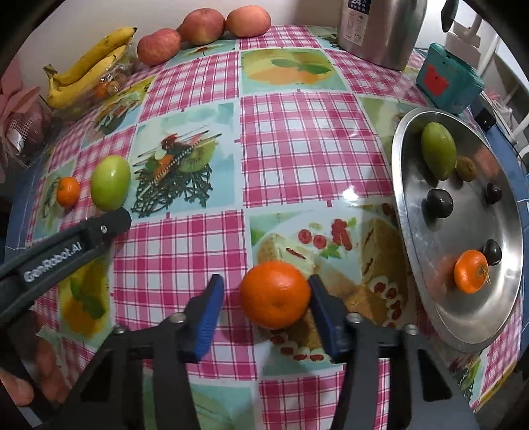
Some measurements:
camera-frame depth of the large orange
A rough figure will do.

0.10 m

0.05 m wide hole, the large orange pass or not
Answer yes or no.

yes

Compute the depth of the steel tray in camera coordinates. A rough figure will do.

0.10 m

